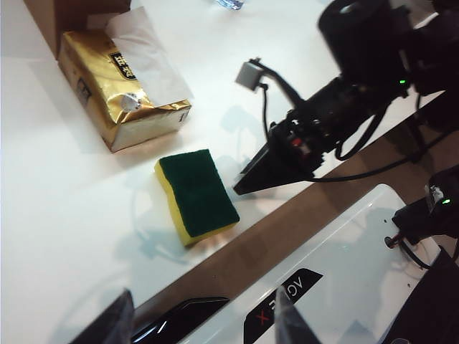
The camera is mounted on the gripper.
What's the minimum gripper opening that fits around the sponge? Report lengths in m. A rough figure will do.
0.07 m
